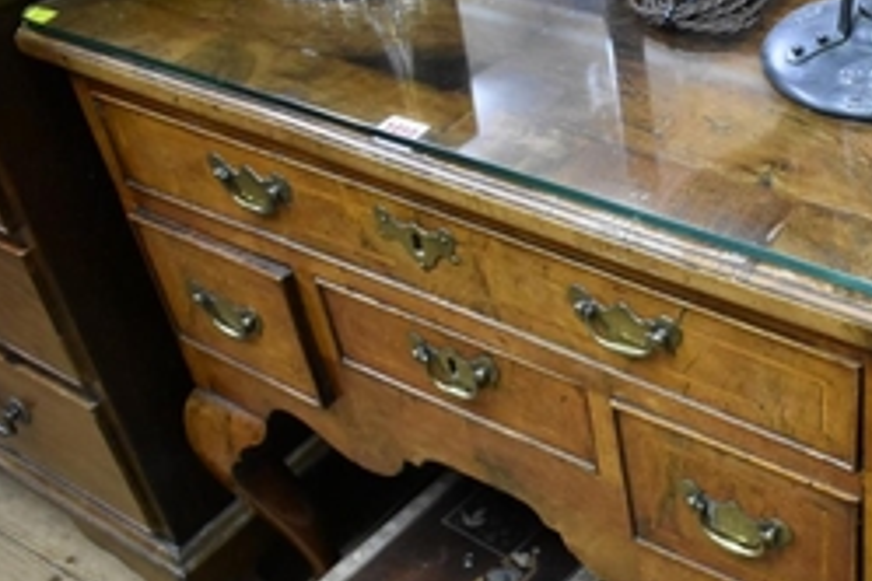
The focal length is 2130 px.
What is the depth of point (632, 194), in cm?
139.3
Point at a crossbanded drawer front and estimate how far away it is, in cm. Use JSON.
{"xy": [506, 281], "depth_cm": 149.2}
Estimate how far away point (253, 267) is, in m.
1.650
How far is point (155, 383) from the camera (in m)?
1.880
